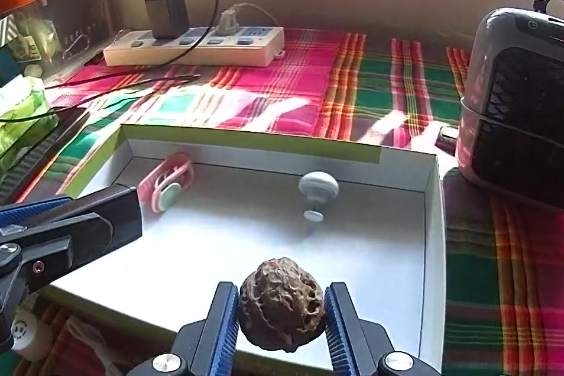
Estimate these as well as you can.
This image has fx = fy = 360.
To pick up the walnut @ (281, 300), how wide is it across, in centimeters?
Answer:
Approximately 2.6 centimeters.
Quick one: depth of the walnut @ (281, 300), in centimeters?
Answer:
Approximately 10.5 centimeters.
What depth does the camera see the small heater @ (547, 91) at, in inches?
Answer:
Approximately 6.5 inches.
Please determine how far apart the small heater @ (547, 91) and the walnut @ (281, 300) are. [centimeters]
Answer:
Approximately 19.6 centimeters.
